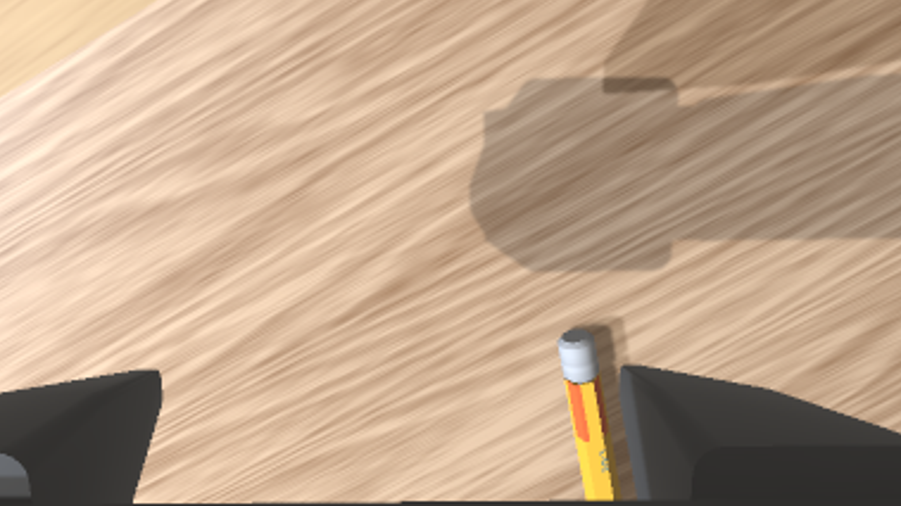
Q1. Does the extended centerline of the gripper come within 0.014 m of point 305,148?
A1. no

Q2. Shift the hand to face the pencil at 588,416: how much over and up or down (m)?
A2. right by 0.037 m, down by 0.041 m

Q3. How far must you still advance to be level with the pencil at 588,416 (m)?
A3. 0.058 m

